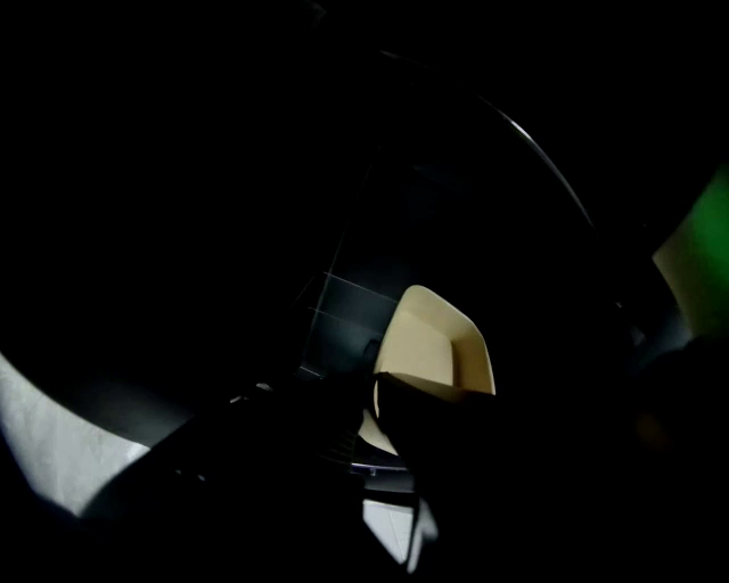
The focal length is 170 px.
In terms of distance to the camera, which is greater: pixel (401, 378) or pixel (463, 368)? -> pixel (463, 368)
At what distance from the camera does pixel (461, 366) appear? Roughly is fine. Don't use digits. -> one hundred fifty-eight millimetres
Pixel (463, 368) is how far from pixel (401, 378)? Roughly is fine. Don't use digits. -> one hundred six millimetres
